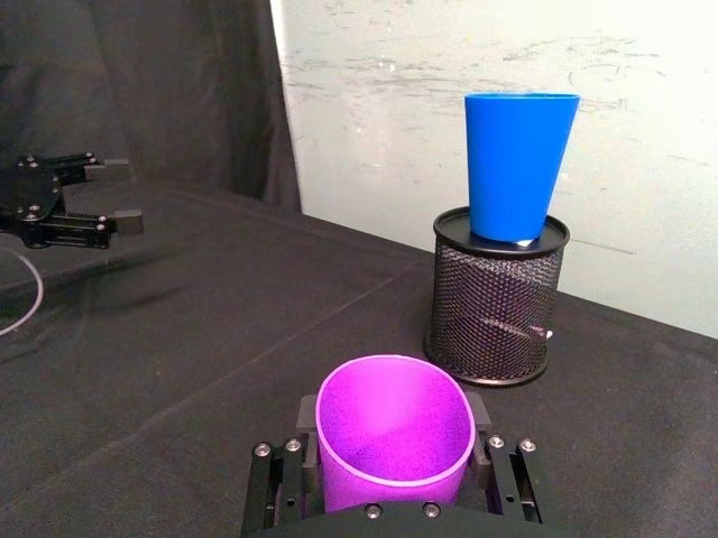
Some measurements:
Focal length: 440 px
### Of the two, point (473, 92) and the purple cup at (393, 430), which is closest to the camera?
The purple cup at (393, 430) sits closer.

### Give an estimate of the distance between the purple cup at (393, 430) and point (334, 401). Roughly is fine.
About 0.03 m.

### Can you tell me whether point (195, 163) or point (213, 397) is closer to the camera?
Point (213, 397) is nearer the lens.

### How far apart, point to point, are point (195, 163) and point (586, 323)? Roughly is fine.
It's about 0.78 m.

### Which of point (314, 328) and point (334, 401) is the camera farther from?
Point (314, 328) is further away.

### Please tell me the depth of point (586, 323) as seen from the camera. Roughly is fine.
Maybe 0.36 m.

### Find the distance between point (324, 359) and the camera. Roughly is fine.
0.32 m or so.

